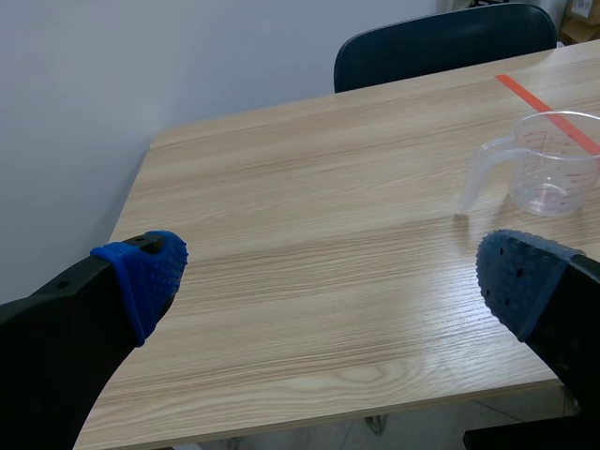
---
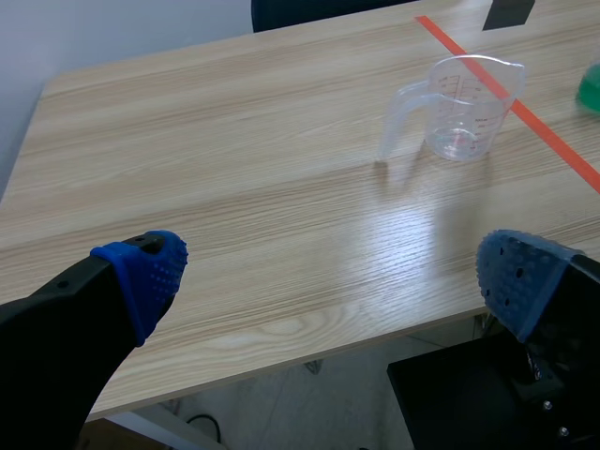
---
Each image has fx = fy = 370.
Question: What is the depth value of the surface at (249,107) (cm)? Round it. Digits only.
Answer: 52

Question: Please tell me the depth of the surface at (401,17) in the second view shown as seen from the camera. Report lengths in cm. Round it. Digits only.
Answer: 65

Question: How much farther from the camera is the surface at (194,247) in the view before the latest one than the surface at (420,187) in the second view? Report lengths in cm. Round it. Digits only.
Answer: 6

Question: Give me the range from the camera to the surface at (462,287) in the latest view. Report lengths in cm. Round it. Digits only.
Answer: 33

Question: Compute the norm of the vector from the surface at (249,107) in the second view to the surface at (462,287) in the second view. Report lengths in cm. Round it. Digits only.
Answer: 37

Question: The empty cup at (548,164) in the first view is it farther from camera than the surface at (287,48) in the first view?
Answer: no

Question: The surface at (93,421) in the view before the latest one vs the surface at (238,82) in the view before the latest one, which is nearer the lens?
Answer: surface at (93,421) in the view before the latest one

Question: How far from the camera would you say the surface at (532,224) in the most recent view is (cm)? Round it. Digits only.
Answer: 36

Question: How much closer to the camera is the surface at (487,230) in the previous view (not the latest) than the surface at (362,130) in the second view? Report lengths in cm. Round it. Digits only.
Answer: 6

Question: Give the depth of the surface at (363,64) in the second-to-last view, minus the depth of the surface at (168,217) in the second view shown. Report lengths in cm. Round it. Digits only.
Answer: 32

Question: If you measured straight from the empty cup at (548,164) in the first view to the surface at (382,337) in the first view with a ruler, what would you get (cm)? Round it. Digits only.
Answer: 23

